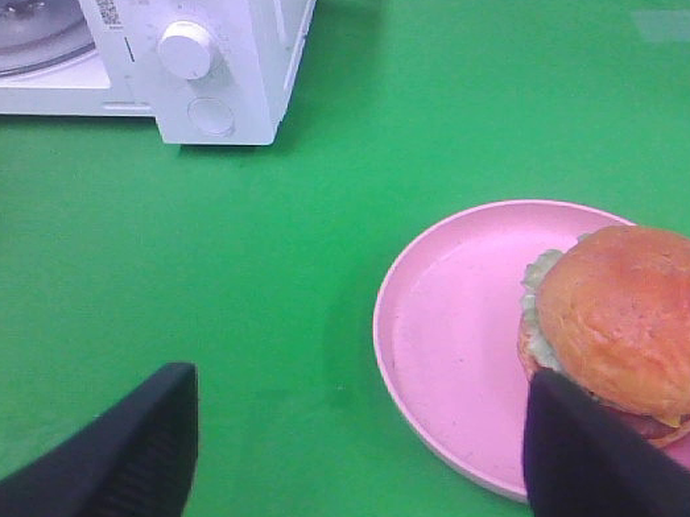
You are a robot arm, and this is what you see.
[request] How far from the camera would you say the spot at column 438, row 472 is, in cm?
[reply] About 35.9 cm.
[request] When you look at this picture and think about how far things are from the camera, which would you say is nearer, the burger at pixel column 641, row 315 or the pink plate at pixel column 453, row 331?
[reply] The burger is closest.
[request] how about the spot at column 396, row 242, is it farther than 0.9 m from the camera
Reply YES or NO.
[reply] NO.
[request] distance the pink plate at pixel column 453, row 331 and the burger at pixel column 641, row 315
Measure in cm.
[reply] It's about 13.0 cm.
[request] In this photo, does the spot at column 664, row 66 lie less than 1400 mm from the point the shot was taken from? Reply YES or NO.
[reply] YES.
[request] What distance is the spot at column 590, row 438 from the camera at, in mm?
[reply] Estimated at 95 mm.
